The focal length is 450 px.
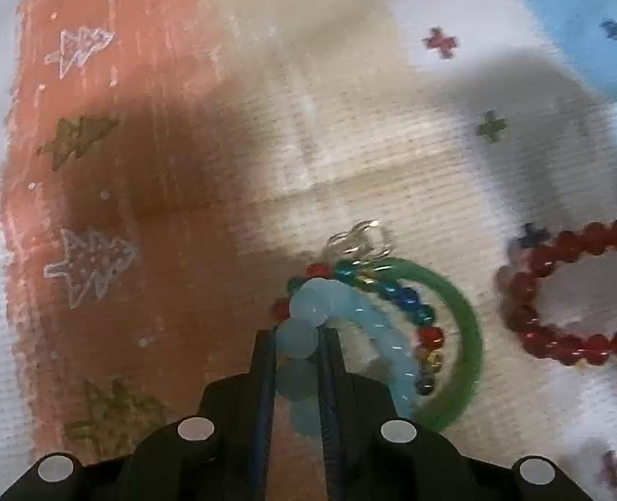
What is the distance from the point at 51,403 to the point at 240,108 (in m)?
0.151

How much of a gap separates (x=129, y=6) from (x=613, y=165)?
27.9cm

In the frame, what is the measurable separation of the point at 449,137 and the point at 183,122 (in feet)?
0.398

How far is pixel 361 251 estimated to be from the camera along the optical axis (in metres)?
0.180

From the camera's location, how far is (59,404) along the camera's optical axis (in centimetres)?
15.0

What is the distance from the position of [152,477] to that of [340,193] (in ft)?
0.466

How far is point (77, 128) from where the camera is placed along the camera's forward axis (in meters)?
0.191

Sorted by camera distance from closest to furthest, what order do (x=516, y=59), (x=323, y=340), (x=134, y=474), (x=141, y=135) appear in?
(x=134, y=474) < (x=323, y=340) < (x=141, y=135) < (x=516, y=59)

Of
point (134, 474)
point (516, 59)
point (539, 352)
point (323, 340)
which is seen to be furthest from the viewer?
point (516, 59)

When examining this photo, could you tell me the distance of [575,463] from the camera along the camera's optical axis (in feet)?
0.500

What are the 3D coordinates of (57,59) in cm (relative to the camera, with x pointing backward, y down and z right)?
(-20.5, -10.4, -13.8)

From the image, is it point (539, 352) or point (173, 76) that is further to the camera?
point (173, 76)

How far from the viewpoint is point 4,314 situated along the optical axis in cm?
16.0

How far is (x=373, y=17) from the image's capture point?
0.714ft

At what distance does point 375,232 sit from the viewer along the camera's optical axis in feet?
0.598

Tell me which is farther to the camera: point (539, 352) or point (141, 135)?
point (141, 135)

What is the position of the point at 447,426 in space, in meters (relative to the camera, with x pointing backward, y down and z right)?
(-0.159, 0.067, 0.053)

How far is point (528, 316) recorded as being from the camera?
173 millimetres

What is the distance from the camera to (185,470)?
6.8 centimetres

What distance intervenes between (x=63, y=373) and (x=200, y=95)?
0.451 ft

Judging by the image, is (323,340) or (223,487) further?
(323,340)

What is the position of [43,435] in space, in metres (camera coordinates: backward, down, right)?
(-0.145, 0.074, -0.103)

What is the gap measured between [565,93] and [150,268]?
219 mm
